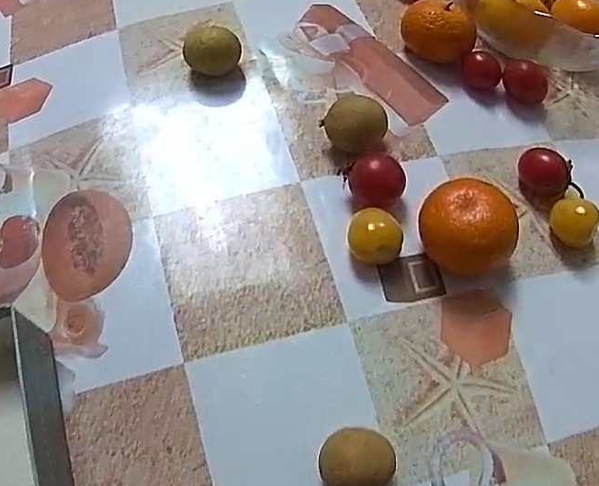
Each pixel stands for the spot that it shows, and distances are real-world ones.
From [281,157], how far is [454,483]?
0.153m

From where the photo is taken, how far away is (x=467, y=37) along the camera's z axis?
0.263 meters

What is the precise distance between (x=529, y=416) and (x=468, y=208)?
83 millimetres

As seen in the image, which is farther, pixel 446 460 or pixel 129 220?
pixel 129 220

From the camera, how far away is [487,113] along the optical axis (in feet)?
0.879

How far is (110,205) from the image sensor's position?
0.789 ft

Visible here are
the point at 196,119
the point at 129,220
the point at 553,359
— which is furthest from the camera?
the point at 196,119

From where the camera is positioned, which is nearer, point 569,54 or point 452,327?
point 452,327

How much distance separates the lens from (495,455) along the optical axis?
7.61 inches

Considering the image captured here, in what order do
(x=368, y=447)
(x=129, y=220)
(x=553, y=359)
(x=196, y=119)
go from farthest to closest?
(x=196, y=119), (x=129, y=220), (x=553, y=359), (x=368, y=447)

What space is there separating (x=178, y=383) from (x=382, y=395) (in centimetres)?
7.7

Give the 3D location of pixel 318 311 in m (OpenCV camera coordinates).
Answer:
(0.007, 0.027, 0.218)

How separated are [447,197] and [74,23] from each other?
235 mm

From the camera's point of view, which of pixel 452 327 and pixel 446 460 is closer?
pixel 446 460

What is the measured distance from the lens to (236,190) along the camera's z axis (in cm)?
24.3

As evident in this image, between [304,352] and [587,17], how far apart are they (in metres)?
0.239

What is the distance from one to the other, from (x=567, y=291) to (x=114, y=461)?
19.8cm

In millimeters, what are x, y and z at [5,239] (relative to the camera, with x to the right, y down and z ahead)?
(-131, -8, 235)

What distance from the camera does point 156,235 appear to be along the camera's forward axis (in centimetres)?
23.3

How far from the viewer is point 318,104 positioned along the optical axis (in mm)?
267

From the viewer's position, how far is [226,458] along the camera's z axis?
192mm

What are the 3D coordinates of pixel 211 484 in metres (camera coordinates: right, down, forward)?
(-0.031, 0.085, 0.187)

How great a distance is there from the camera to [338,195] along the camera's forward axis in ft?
0.796
